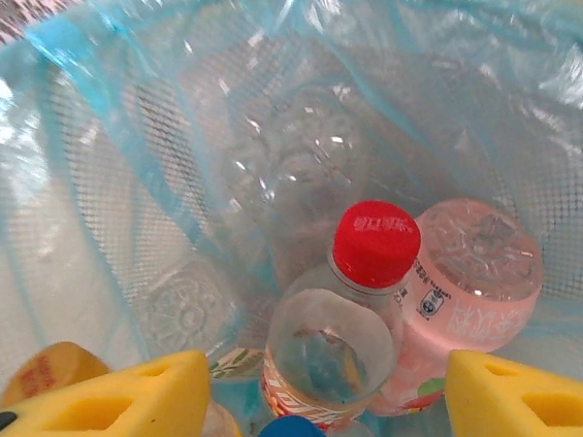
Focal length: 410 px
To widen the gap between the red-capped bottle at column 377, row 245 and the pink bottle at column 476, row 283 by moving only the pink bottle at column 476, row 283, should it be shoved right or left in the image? Right.
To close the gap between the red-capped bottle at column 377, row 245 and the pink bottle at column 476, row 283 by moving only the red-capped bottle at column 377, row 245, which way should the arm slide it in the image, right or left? Right.
